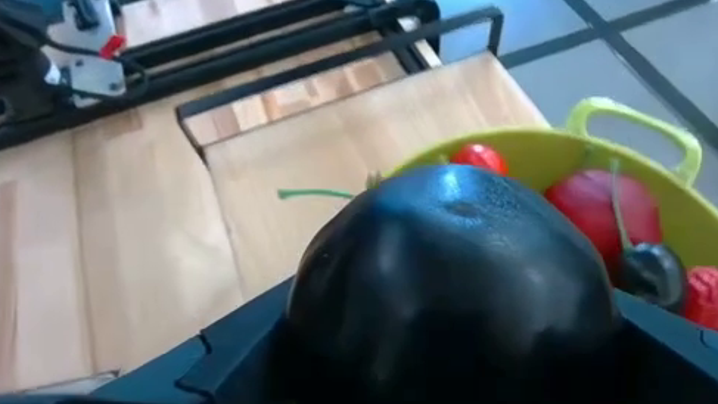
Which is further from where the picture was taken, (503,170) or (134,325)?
(134,325)

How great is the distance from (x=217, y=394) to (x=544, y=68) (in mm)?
1880

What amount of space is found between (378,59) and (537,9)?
5.418 feet

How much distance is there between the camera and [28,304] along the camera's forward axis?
417 mm

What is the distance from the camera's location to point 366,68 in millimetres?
528

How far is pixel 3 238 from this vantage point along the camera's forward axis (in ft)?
1.497

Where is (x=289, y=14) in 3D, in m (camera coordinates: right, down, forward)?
(-0.079, -0.218, 0.569)

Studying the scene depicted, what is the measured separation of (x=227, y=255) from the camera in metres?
0.423

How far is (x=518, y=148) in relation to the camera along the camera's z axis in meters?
0.194

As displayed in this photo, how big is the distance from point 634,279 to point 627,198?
34 millimetres

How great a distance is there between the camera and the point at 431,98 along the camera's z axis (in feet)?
0.980

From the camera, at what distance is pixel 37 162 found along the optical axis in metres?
0.503

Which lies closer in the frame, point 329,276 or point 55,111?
point 329,276

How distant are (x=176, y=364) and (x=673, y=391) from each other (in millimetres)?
72

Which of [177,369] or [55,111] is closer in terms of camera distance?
[177,369]

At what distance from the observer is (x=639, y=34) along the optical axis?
1776mm

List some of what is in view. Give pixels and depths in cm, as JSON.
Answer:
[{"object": "big dark round fruit", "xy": [456, 320], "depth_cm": 6.9}]

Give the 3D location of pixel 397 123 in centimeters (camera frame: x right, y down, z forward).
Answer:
(2.4, -4.8, 29.0)
